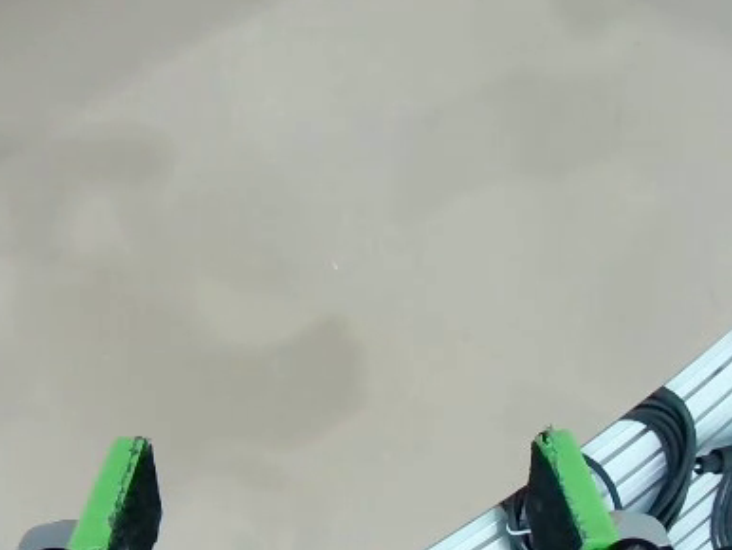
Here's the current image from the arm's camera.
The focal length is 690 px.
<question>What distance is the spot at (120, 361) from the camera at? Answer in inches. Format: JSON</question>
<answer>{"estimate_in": 9.7}</answer>
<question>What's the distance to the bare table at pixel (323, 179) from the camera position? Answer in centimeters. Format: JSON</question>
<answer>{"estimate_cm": 25.2}</answer>
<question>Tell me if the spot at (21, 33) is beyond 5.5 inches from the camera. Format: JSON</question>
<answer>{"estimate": true}</answer>
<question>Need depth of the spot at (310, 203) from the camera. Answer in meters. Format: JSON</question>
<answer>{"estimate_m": 0.253}</answer>
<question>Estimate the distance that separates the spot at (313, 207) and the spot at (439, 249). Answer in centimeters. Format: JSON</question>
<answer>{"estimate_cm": 5.4}</answer>
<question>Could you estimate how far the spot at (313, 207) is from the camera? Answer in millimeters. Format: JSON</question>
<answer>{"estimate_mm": 253}</answer>
